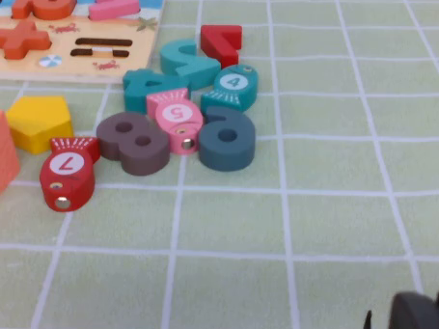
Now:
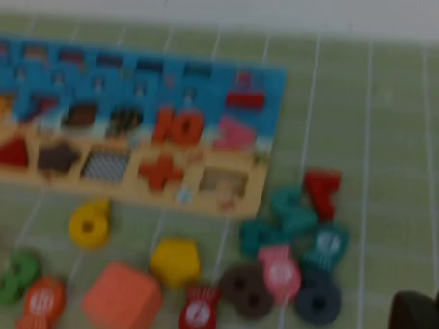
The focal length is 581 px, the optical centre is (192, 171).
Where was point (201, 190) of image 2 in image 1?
[73, 56]
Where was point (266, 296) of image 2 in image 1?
[160, 138]
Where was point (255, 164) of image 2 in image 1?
[140, 31]
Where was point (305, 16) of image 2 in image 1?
out of view
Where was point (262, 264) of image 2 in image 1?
[153, 106]
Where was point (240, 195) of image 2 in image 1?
[123, 56]
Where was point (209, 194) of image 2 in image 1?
[84, 58]
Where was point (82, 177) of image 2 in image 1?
out of view
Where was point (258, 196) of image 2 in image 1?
[145, 56]
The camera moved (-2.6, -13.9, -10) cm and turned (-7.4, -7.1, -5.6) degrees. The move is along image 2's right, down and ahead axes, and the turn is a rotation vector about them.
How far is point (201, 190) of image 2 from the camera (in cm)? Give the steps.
Match in image 1: (73, 56)
Lens distortion: small
Corrected for the turn = (73, 56) rotated by (7.4, 7.1, 5.6) degrees = (159, -30)
Parallax in y = -30 − 190 = -220 px
Pixels from centre = -30 − 171 = -201 px
Depth = (focal length × move down − pixels from centre × move ahead) ÷ parallax = (581 × (-13.9) − (-201) × (-10)) ÷ (-220) = (-8075.9 − 2010) ÷ (-220) = -10085.9 ÷ (-220) = 45.8 cm
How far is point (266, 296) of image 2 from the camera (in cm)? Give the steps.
Match in image 1: (160, 138)
Lens distortion: small
Corrected for the turn = (160, 138) rotated by (7.4, 7.1, 5.6) degrees = (239, 62)
Parallax in y = 62 − 296 = -234 px
Pixels from centre = 62 − 171 = -109 px
Depth = (focal length × move down − pixels from centre × move ahead) ÷ parallax = (581 × (-13.9) − (-109) × (-10)) ÷ (-234) = (-8075.9 − 1090) ÷ (-234) = -9165.9 ÷ (-234) = 39.2 cm
